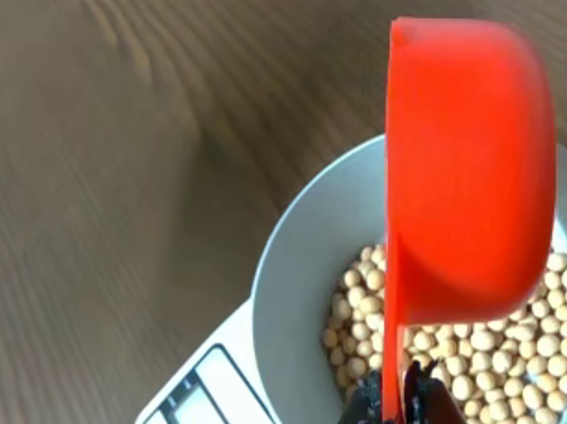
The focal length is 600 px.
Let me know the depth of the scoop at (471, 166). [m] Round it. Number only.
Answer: 0.09
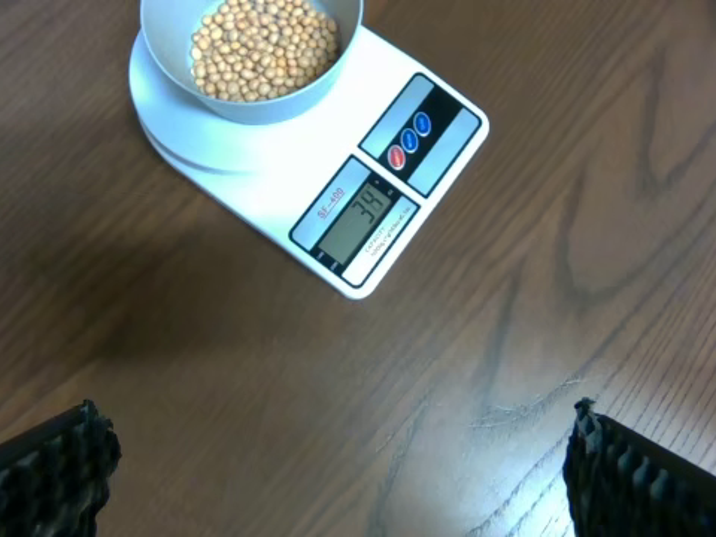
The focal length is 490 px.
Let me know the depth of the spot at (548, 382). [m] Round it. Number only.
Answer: 0.30
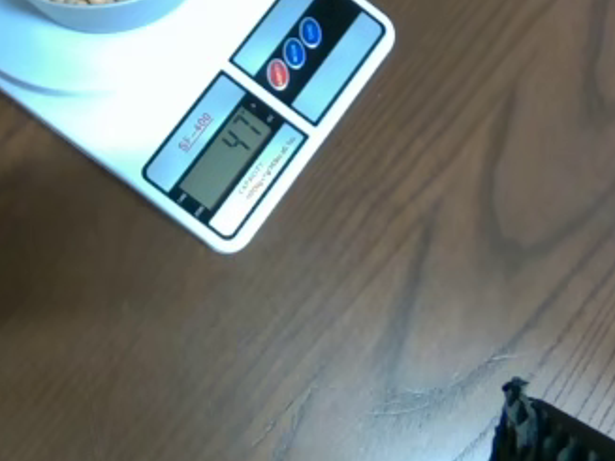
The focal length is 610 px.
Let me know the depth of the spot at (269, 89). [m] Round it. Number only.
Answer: 0.31
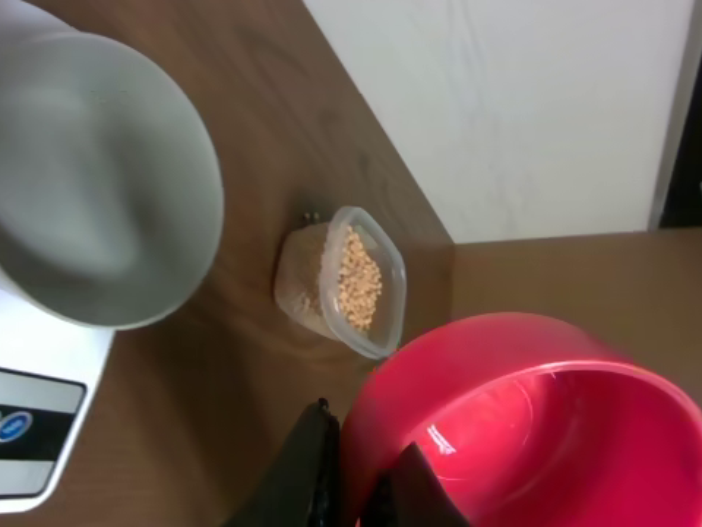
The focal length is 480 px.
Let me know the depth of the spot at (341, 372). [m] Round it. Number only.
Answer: 0.55
